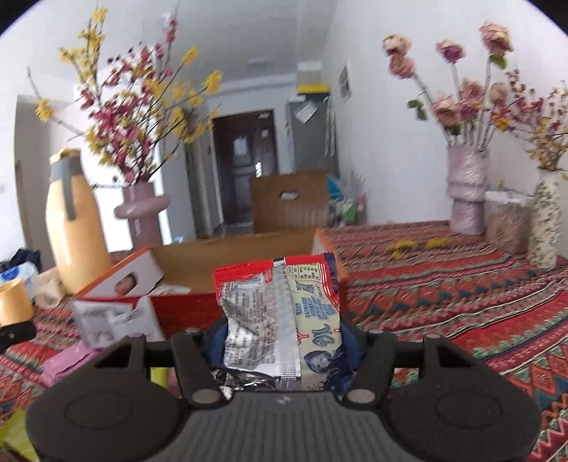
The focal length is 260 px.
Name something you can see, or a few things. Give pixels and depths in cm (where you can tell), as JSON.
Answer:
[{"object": "cardboard box", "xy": [227, 249], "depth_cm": 46.2}, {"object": "red-and-silver snack packet", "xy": [280, 313]}, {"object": "bench", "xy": [444, 295], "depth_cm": 31.5}]

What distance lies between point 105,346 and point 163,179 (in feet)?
9.386

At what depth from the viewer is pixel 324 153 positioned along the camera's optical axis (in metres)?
2.952

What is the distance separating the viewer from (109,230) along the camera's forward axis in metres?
2.567

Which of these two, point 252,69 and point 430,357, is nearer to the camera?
point 430,357

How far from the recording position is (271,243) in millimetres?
457

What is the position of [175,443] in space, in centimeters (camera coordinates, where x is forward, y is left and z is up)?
(3.8, 2.1, -3.6)

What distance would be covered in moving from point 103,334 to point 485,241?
0.740 m

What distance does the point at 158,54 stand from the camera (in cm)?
46.7

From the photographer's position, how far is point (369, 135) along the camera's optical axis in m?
1.719

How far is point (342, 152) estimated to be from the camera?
272.1 cm

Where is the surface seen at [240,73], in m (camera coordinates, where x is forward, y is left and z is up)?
(3.394, 0.695, 2.877)

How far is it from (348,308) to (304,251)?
163 millimetres

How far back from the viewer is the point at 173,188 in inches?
114.09

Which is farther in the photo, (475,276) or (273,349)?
(475,276)

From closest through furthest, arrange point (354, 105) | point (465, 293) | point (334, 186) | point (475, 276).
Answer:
point (465, 293)
point (475, 276)
point (354, 105)
point (334, 186)

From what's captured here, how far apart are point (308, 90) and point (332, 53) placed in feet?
2.138

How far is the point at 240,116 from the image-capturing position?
4.227 m
